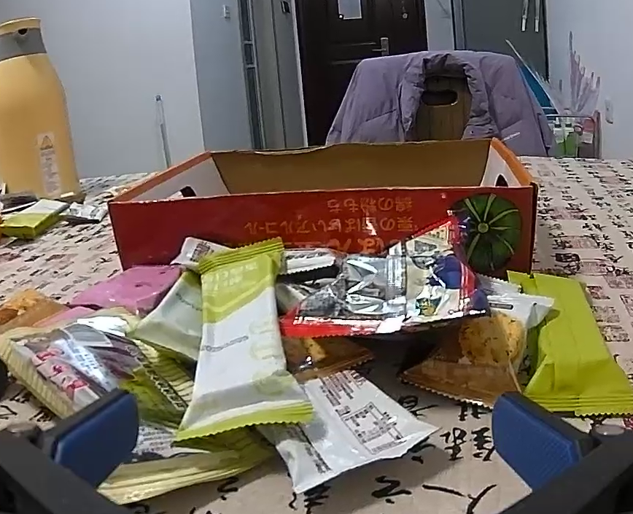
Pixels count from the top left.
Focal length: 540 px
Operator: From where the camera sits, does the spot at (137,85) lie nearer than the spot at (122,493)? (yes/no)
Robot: no
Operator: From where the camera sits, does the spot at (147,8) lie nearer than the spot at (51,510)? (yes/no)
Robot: no
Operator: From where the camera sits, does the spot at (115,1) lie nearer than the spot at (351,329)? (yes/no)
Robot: no
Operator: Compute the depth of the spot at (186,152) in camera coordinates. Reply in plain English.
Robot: The spot at (186,152) sits about 3.04 m away.
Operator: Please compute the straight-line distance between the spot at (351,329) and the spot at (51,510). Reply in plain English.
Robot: Roughly 0.19 m in a straight line.
